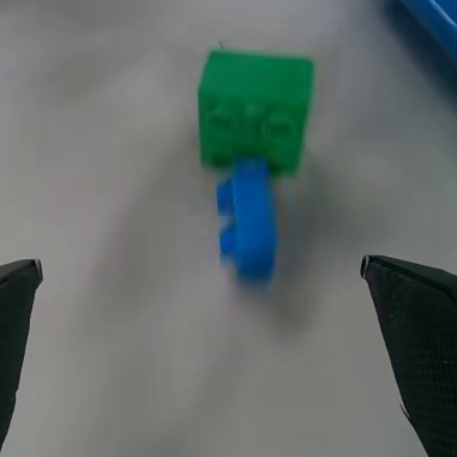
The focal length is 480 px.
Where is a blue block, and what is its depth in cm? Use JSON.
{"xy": [245, 196], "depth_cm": 14.1}
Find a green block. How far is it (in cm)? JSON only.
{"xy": [253, 94], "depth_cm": 14.1}
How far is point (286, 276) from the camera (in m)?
0.144
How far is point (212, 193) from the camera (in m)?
0.164
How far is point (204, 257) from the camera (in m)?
0.151
